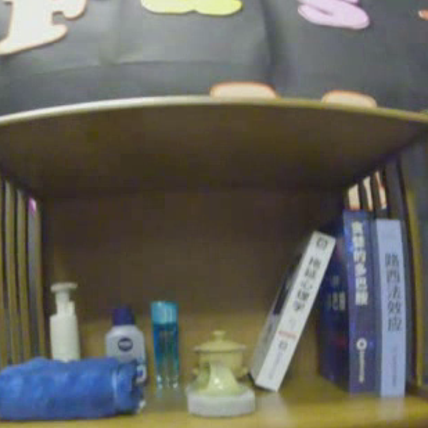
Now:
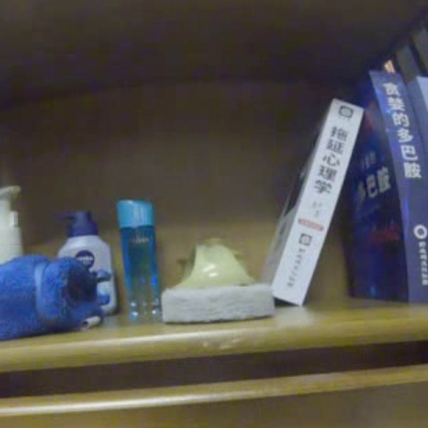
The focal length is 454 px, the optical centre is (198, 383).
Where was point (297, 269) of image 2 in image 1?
[275, 367]
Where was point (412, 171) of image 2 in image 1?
[361, 298]
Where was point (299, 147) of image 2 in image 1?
[287, 258]
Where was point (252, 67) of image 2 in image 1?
[258, 182]
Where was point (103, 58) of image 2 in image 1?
[141, 176]
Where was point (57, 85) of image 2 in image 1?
[102, 189]
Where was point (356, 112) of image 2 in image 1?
[329, 243]
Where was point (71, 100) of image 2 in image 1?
[111, 199]
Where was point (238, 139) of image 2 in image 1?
[242, 243]
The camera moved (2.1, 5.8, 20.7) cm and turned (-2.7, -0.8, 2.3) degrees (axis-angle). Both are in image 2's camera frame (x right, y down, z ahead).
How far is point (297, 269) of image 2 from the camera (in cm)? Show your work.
Same point in image 1: (275, 367)
Lens distortion: too large to triangulate
Depth ≈ 39.8 cm
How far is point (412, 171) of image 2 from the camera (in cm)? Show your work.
Same point in image 1: (361, 298)
Lens distortion: too large to triangulate
Depth ≈ 32.9 cm
